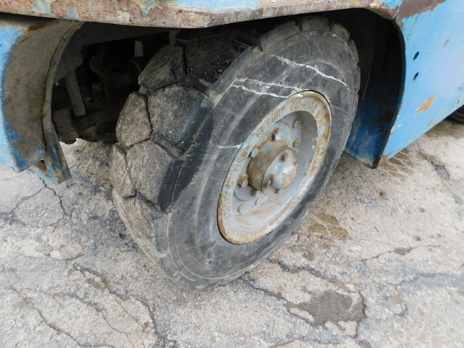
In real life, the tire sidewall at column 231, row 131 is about 640 millimetres long.
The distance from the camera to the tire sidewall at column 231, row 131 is 875 millimetres.
